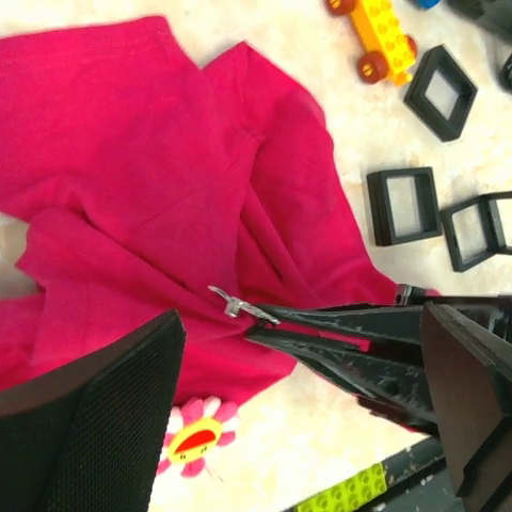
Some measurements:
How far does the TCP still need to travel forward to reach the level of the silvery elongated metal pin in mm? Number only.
49
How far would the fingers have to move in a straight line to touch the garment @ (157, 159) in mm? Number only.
220
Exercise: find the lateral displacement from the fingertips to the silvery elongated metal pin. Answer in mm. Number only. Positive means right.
-35
